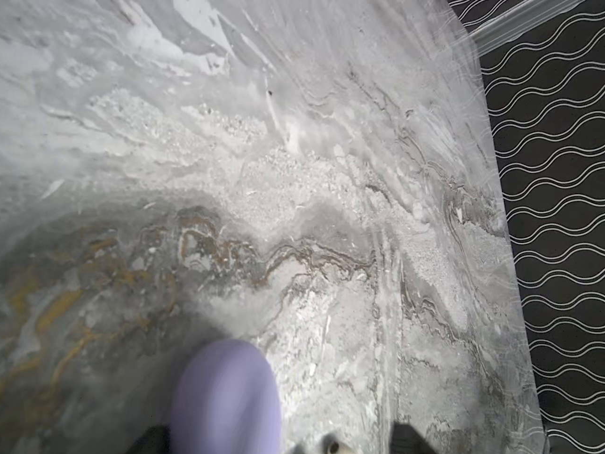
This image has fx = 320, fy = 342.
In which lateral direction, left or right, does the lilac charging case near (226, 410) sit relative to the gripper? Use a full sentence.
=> Relative to the gripper, the lilac charging case near (226, 410) is on the left.
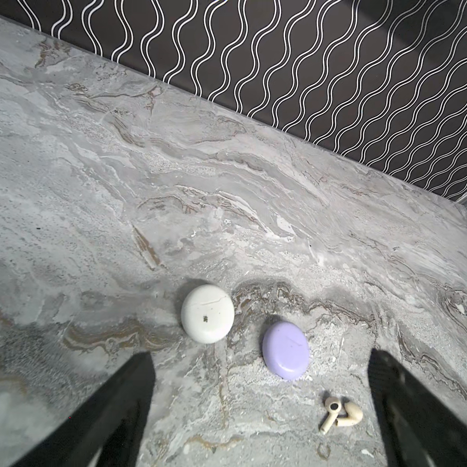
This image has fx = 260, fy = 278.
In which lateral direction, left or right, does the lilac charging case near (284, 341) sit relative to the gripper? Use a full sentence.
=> Relative to the gripper, the lilac charging case near (284, 341) is on the right.
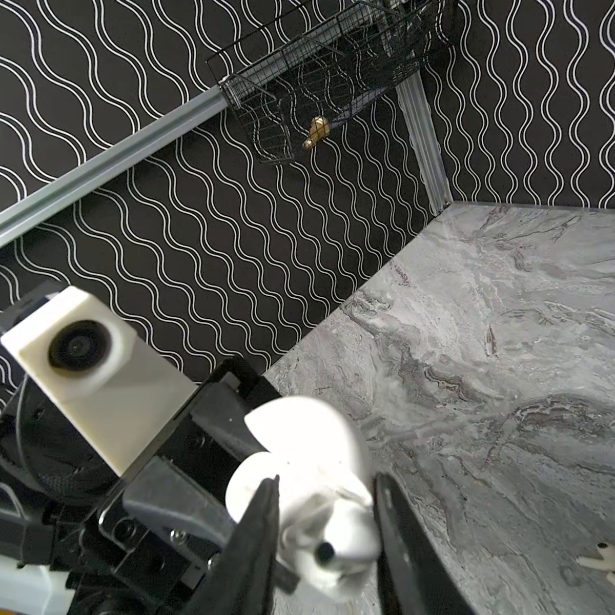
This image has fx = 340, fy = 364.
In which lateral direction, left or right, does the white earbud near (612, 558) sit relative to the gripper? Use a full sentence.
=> Relative to the gripper, the white earbud near (612, 558) is on the right.
